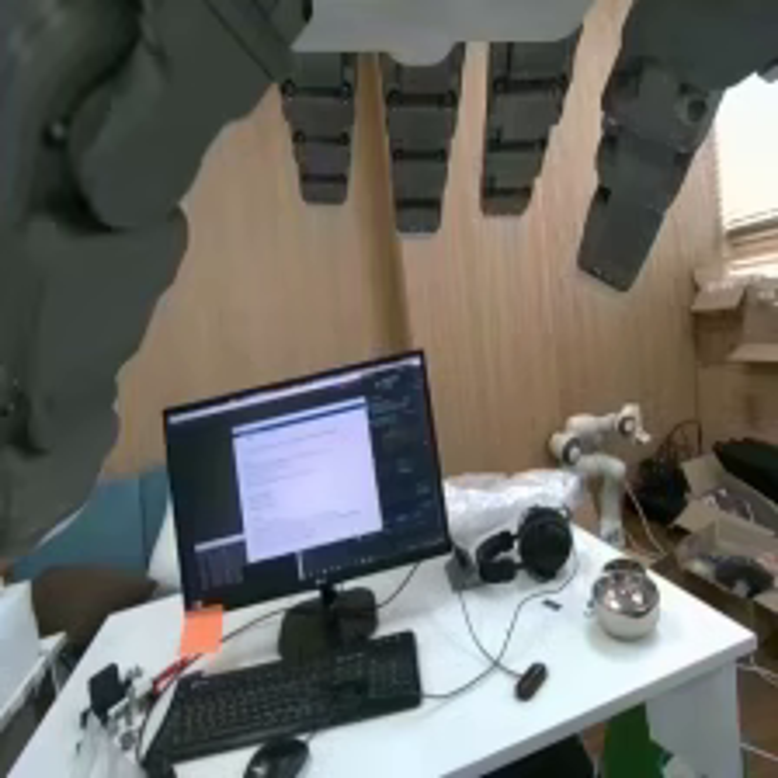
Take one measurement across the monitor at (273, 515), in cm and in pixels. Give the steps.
Physical size ≈ 53.2 cm
Endpoints: (178, 529), (439, 492)
Apparent size = √((439 - 178)² + (529 - 492)²) = 264 px
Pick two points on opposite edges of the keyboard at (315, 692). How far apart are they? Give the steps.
Physical size ≈ 43.7 cm
Endpoints: (164, 723), (419, 671)
Apparent size = √((419 - 164)² + (723 - 671)²) = 260 px
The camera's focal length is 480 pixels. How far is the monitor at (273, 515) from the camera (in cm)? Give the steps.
Depth = focal length · physical size / apparent size = 480 · 53.2 / 264 = 96.7 cm
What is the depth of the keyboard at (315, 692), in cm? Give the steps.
Depth = focal length · physical size / apparent size = 480 · 43.7 / 260 = 80.7 cm
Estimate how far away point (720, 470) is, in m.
2.550
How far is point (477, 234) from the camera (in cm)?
263.2
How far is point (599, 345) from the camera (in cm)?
307.1
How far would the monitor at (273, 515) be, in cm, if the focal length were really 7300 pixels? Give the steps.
Depth = focal length · physical size / apparent size = 7300 · 53.2 / 264 = 1471.1 cm
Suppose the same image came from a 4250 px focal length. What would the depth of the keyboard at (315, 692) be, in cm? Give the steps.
Depth = focal length · physical size / apparent size = 4250 · 43.7 / 260 = 714.3 cm
